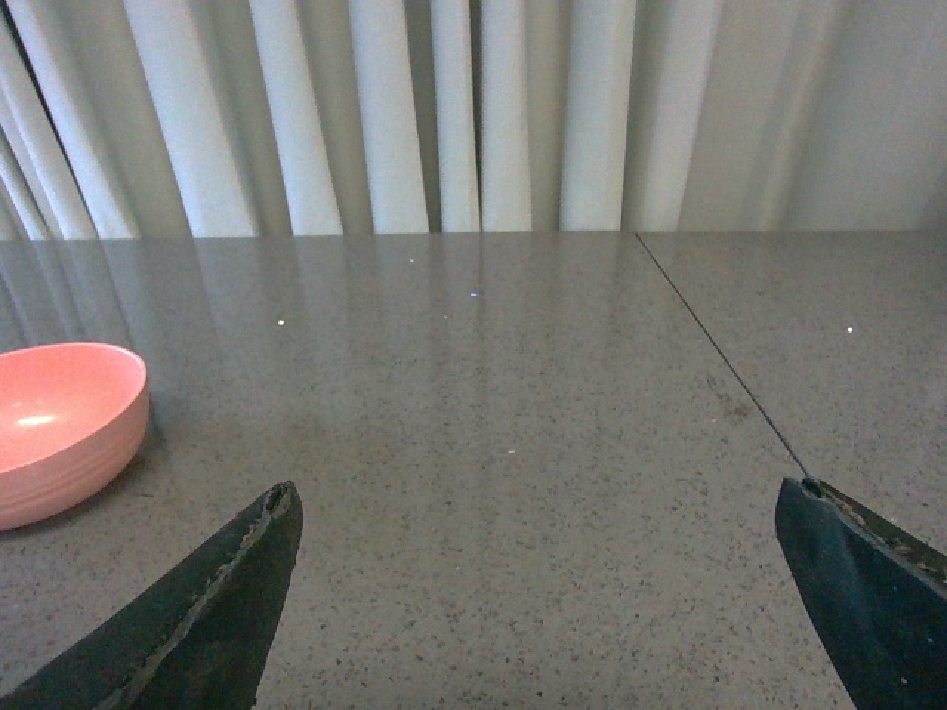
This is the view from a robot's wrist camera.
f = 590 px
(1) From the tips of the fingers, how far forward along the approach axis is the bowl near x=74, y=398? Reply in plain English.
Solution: Counting only the direction the gripper points, the bowl is ahead of the jaw tips by 23.5 cm.
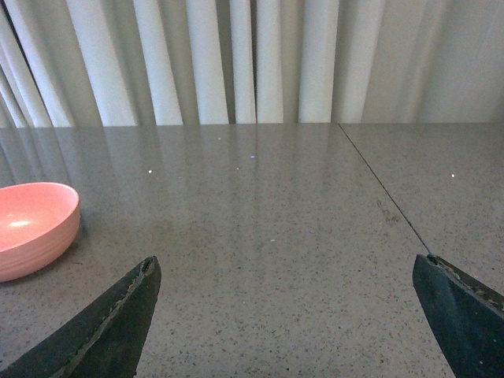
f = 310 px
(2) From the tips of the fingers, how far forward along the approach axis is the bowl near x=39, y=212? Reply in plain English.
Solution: Counting only the direction the gripper points, the bowl is ahead of the jaw tips by 23.5 cm.
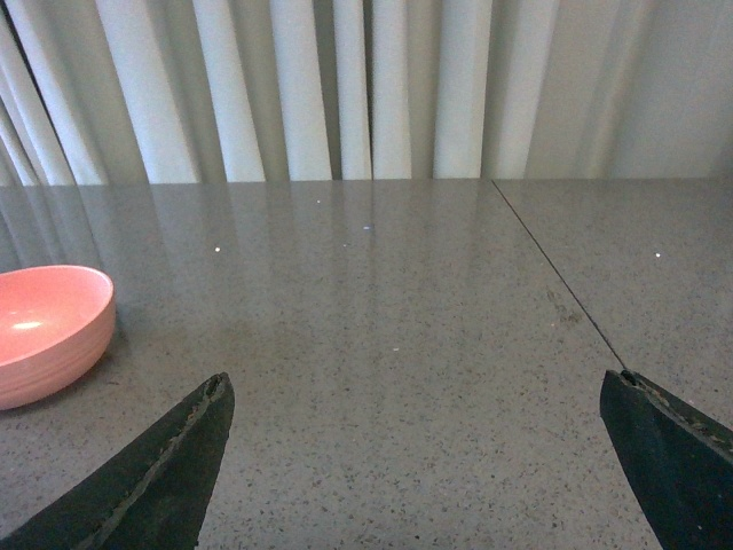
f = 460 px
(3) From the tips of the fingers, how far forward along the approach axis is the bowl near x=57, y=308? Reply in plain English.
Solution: Counting only the direction the gripper points, the bowl is ahead of the jaw tips by 23.5 cm.
